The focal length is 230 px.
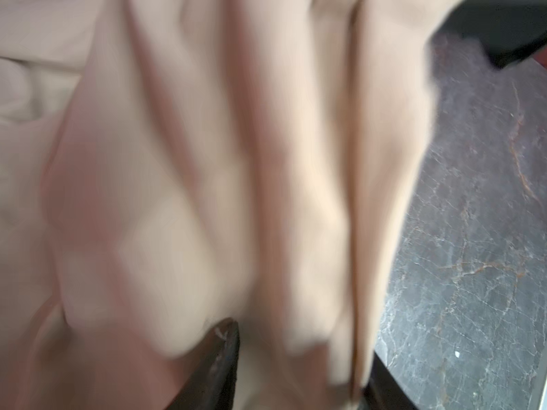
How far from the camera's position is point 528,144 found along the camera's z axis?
28.6 cm

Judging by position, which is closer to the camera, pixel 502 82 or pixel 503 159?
pixel 503 159

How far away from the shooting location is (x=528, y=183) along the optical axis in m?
0.267

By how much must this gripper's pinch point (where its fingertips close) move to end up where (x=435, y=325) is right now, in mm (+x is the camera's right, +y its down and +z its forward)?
(145, 54, 110)

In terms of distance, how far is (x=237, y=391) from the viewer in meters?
0.111

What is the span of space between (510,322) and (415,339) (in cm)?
11.1

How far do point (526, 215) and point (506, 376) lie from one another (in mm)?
170

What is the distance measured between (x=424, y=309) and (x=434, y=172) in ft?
0.464

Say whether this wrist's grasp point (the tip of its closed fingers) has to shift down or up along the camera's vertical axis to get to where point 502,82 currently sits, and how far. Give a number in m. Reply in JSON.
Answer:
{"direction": "up", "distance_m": 0.219}

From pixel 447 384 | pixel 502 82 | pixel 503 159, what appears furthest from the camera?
pixel 502 82

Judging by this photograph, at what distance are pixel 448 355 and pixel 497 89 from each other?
346 millimetres

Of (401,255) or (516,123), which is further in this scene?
(516,123)

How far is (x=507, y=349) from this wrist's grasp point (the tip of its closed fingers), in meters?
0.258

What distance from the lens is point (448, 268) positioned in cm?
22.2

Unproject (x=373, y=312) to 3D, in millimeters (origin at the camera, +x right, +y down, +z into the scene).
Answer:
(37, 37, 83)

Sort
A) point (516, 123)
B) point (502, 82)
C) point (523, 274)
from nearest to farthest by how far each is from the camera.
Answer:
point (523, 274) → point (516, 123) → point (502, 82)

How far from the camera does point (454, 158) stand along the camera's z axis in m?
0.263

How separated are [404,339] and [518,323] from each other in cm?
13.2

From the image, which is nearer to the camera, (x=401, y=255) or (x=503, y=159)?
(x=401, y=255)

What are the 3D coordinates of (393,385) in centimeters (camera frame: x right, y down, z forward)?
(3.3, 4.6, 6.1)

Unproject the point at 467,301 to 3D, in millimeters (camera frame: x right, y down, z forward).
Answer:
(192, 89, 214)

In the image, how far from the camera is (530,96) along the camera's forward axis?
1.031 feet

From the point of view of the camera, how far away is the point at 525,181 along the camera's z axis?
0.267 meters

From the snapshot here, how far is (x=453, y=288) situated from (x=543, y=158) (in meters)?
0.239

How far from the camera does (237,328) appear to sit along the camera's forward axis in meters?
0.094

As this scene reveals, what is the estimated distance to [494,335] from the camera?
208 mm
